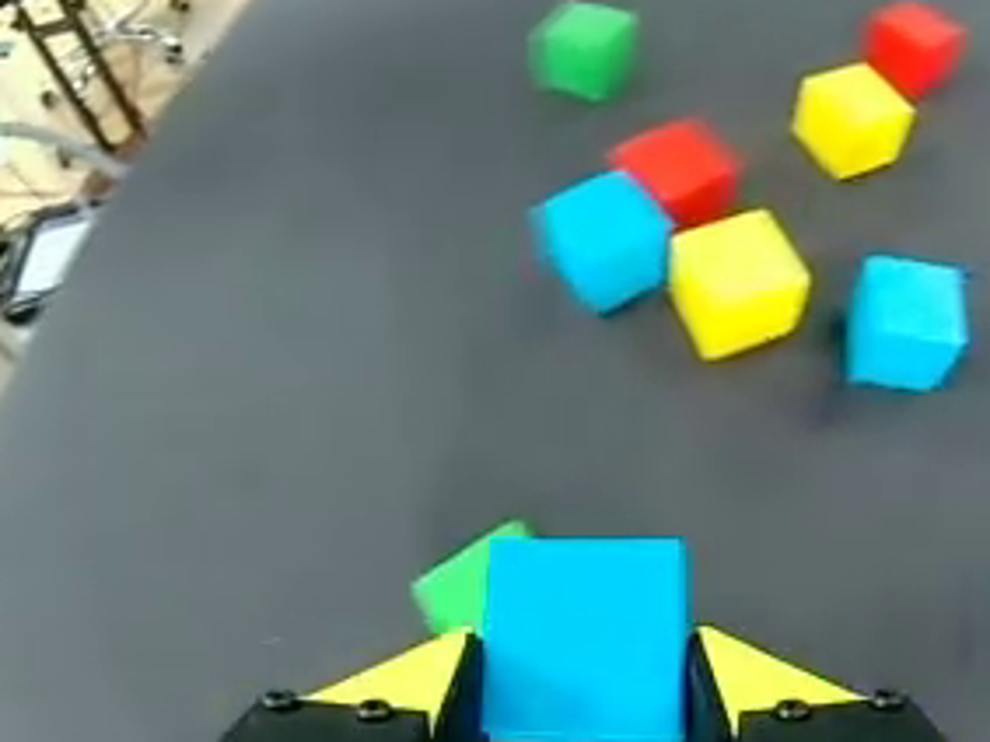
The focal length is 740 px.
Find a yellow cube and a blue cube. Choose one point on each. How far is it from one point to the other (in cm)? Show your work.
Yellow cube: at (739, 281), depth ≈ 21.6 cm
Blue cube: at (582, 631), depth ≈ 10.2 cm
Gap across the image ≈ 7.7 cm
Depth gap = 21.6 − 10.2 = 11.4 cm
Straight-line distance = √(gap across the image² + depth gap²) = √(7.7² + 11.4²) = 13.8 cm
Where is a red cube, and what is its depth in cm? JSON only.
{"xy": [676, 159], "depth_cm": 24.2}
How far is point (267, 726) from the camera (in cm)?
7.2
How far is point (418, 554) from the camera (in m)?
0.209
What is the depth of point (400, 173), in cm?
28.3
